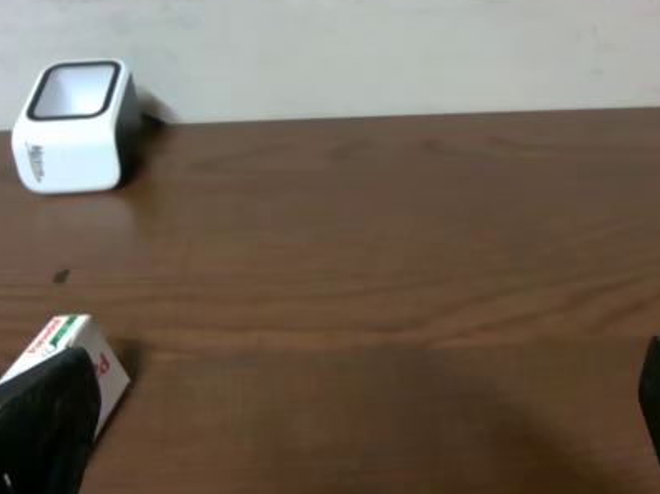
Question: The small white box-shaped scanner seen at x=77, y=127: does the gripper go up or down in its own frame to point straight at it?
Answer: Down.

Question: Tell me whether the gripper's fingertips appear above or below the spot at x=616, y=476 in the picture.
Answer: Above.

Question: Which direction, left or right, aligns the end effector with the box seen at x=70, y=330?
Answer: Left.

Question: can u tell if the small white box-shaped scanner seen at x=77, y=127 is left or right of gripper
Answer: Left.

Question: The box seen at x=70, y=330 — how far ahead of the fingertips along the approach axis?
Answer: Approx. 139mm.

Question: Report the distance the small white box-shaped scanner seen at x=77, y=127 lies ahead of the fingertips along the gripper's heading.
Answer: Approx. 368mm.

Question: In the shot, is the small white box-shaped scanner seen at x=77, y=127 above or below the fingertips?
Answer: Above.

